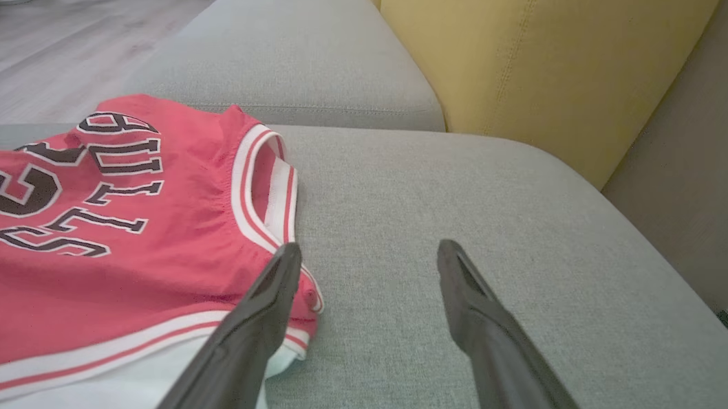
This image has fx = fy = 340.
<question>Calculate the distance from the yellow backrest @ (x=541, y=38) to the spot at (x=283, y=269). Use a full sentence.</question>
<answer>Between the yellow backrest @ (x=541, y=38) and the spot at (x=283, y=269), the distance is 0.510 m.</answer>
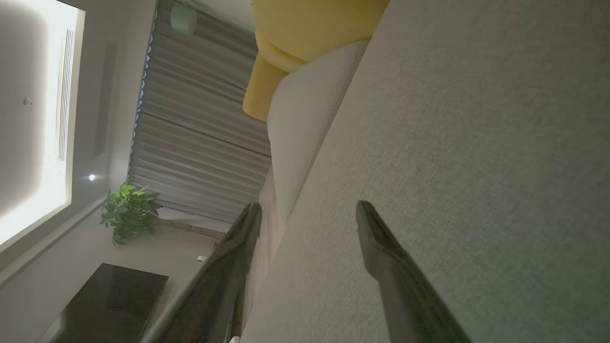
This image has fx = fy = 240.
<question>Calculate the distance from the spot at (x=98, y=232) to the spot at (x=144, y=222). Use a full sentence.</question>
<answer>Between the spot at (x=98, y=232) and the spot at (x=144, y=222), the distance is 0.514 m.</answer>
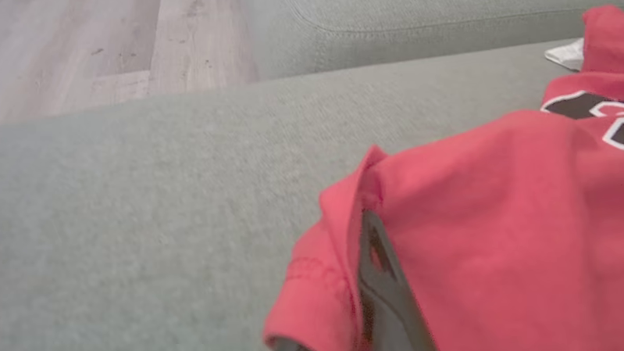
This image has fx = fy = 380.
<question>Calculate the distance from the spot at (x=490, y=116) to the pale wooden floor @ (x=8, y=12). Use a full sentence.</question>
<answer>Between the spot at (x=490, y=116) and the pale wooden floor @ (x=8, y=12), the distance is 1.649 m.</answer>
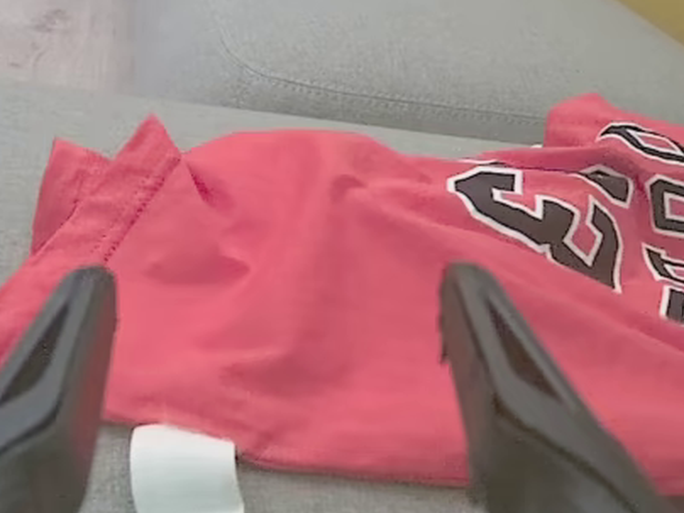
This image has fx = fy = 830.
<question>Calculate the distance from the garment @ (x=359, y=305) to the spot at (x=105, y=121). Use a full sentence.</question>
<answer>Between the garment @ (x=359, y=305) and the spot at (x=105, y=121), the distance is 0.182 m.</answer>
